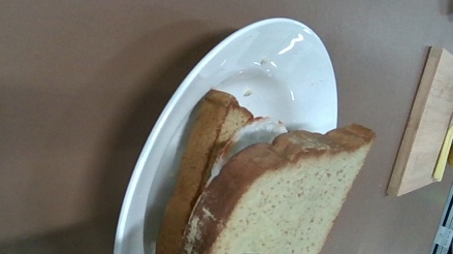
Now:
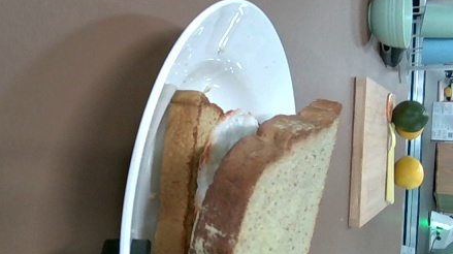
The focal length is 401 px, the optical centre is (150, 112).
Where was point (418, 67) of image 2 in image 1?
out of view
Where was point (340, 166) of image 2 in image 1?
[390, 134]
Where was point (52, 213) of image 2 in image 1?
[121, 124]
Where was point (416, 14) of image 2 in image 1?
out of view
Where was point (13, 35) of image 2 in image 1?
out of view
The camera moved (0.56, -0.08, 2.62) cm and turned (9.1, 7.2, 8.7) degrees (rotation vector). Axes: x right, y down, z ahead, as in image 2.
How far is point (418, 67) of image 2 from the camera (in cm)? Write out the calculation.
In image 1: out of view, so can't triangulate
Estimated depth ≈ 98.6 cm
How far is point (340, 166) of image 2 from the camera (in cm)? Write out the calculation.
In image 1: (390, 134)
Lens distortion: small
With the camera's turn undone = (390, 134) rotated by (-9.1, -7.2, -8.7) degrees = (334, 164)
Disparity in x = 334 − 340 = -6 px, too small to triangulate
Estimated depth ≈ 56.9 cm
